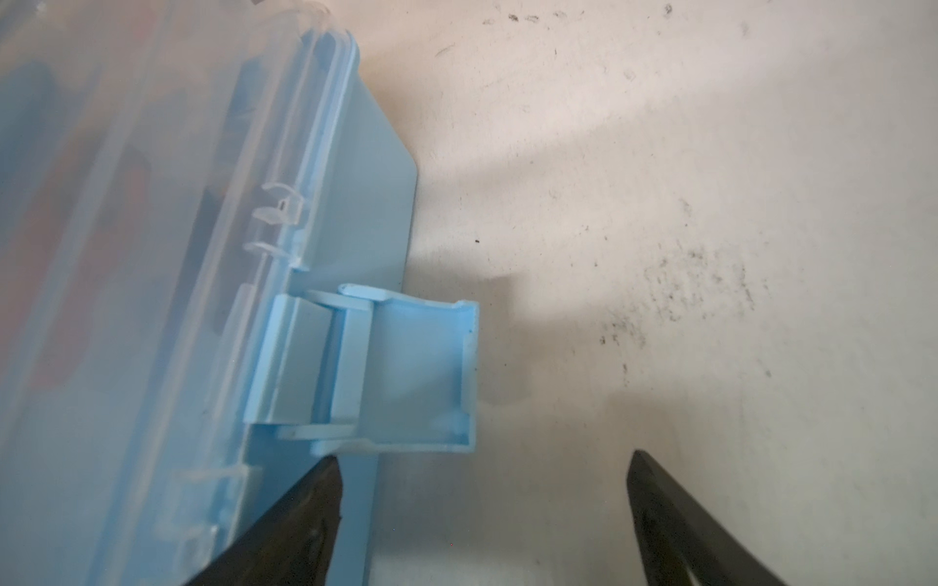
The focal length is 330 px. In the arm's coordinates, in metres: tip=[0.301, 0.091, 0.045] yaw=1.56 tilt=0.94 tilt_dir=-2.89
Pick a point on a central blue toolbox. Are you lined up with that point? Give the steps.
Central blue toolbox: pixel (153, 254)
Spot straight below the gripper: (503, 471)
Error right in the image ~ -0.057 m
Error up in the image ~ 0.044 m
Image right, in the arm's axes = (cos(yaw), sin(yaw)) = (cos(1.56), sin(1.56)) = (0.011, 1.000)
Image up, in the arm's axes = (-sin(yaw), cos(yaw)) = (-1.000, 0.011)
Move = error right * image right + error up * image up = -0.057 * (0.011, 1.000) + 0.044 * (-1.000, 0.011) = (-0.045, -0.057) m
Target = tip + move = (0.301, 0.091) + (-0.045, -0.057) = (0.256, 0.034) m
Distance to move = sqrt((-0.045)**2 + (-0.057)**2) = 0.073 m
Lined up (within 0.02 m)? 0.073 >= 0.02, so no
